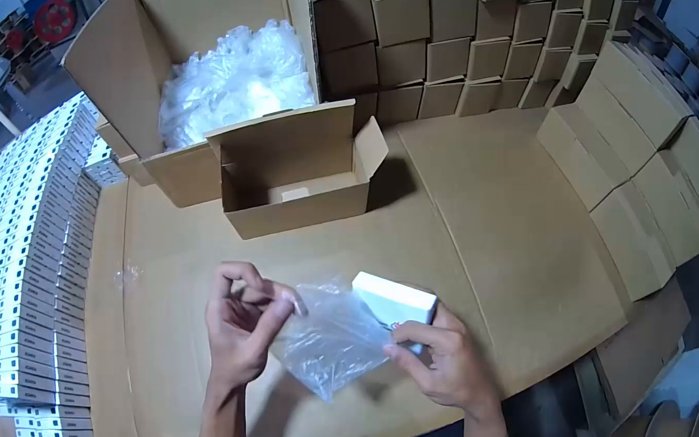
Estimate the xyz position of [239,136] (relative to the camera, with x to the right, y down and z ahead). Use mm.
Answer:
(-157, -121, 435)

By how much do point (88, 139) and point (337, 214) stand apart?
606 millimetres

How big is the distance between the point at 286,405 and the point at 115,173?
0.598 meters

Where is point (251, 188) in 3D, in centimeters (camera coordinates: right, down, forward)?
(-17.4, -5.4, 55.0)

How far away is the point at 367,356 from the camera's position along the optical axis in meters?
0.305

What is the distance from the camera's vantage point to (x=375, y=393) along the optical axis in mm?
409

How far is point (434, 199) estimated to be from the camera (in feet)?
1.845

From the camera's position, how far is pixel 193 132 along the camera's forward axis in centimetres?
51.8

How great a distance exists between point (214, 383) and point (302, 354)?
0.322 ft

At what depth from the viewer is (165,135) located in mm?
502

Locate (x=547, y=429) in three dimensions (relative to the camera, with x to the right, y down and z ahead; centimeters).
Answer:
(89.1, 87.2, 95.6)

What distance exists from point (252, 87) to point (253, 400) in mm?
510

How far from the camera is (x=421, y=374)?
28.2 centimetres

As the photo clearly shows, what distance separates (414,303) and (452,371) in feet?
0.261

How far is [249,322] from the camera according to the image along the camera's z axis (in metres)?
0.294

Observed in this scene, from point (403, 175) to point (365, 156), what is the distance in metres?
0.139

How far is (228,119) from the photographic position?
19.98 inches

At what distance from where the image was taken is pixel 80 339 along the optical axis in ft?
1.362
